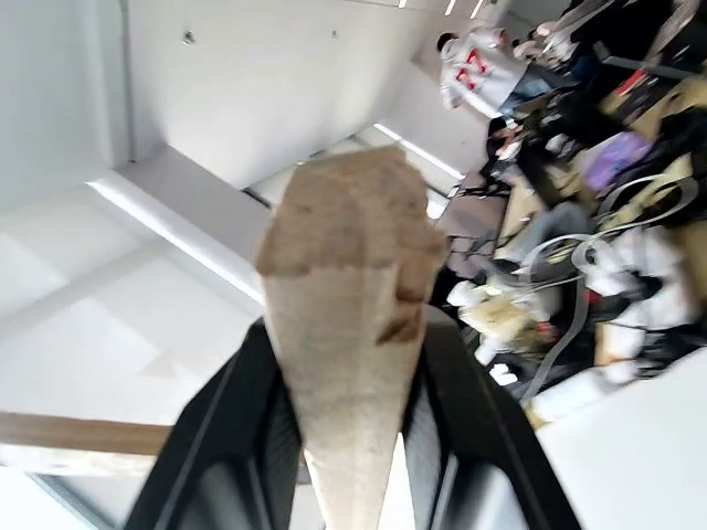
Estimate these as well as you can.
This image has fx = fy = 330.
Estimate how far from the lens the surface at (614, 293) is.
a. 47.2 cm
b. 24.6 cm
a.
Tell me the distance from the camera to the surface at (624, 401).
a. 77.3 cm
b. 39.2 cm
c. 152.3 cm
b.
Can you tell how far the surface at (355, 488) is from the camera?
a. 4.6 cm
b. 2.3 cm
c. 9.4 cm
c.
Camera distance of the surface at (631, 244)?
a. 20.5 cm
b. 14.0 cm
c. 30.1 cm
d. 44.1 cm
d.
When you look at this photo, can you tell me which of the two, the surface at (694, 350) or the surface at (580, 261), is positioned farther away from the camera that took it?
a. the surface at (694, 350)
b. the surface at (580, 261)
b.
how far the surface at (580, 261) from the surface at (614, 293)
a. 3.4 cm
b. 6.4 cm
b.
